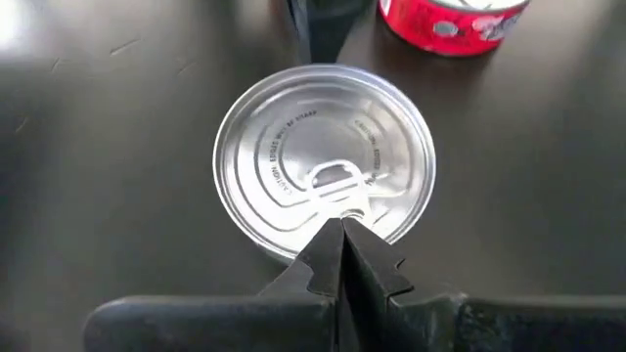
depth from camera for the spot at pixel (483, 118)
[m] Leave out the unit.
0.168

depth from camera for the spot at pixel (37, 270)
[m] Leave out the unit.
0.134

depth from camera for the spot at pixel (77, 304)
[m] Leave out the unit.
0.129

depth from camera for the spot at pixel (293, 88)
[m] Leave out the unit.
0.129

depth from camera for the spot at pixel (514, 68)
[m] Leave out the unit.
0.182

